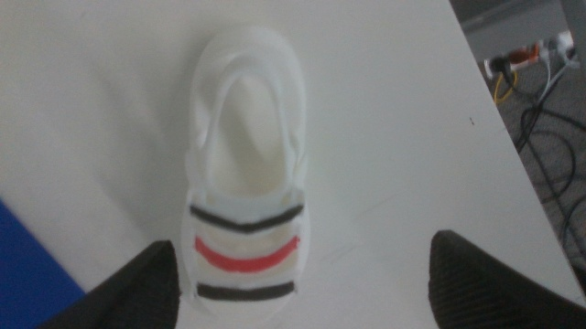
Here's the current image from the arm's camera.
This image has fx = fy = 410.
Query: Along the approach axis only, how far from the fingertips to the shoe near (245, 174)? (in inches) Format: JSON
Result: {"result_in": 2.7}
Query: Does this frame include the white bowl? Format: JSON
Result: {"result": false}
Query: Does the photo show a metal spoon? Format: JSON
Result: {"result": false}
